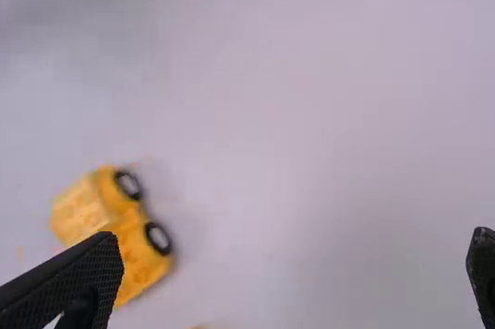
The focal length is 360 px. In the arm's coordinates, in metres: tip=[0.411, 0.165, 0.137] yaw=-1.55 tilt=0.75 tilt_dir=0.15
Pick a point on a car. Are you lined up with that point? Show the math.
Car: pixel (102, 203)
Where the gripper would land if it went straight down: (323, 235)
Error right in the image ≈ -0.150 m
Error up in the image ≈ 0.021 m
Image right, in the arm's axes = (cos(yaw), sin(yaw)) = (cos(-1.55), sin(-1.55)) = (0.021, -1.000)
Image up, in the arm's axes = (-sin(yaw), cos(yaw)) = (1.000, 0.021)
Move = error right × image right + error up × image up = -0.150 × (0.021, -1.000) + 0.021 × (1.000, 0.021) = (0.018, 0.150) m
New position = tip + move = (0.411, 0.165) + (0.018, 0.150) = (0.429, 0.315) m
Distance to move = √(0.018² + 0.150²) = 0.151 m
Lined up (within 0.02 m)? 0.151 ≥ 0.02, so no
